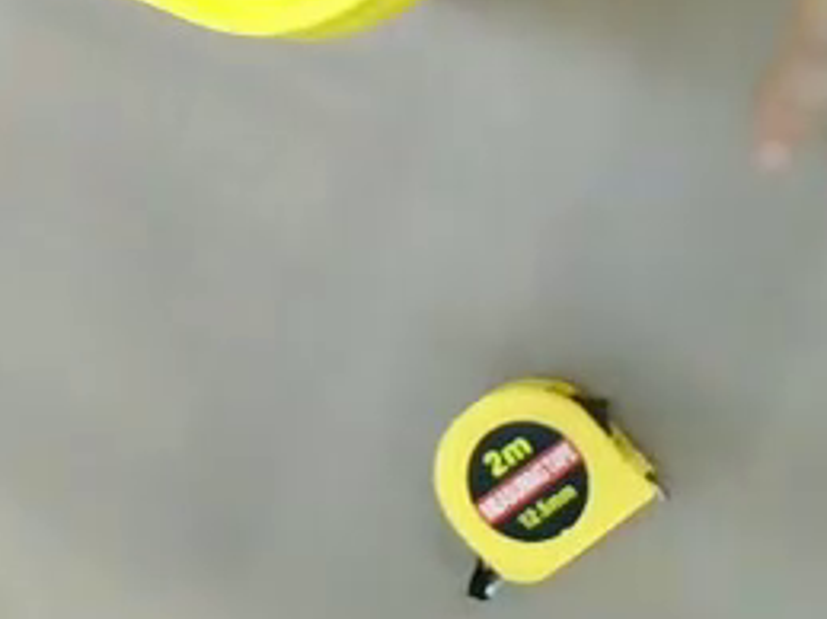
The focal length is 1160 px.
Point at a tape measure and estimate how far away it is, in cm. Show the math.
Location: (534, 470)
Opposite edges: (458, 528), (611, 419)
Span in the image = sqrt((611 - 458)**2 + (528 - 419)**2) = 188 px
Actual span ~ 6.0 cm
Distance from the camera = focal length * actual span / span in the image = 1160 * 6.0 / 188 = 37.0 cm
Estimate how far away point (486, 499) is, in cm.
36.0
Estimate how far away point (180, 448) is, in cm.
39.9
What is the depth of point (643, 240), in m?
0.354
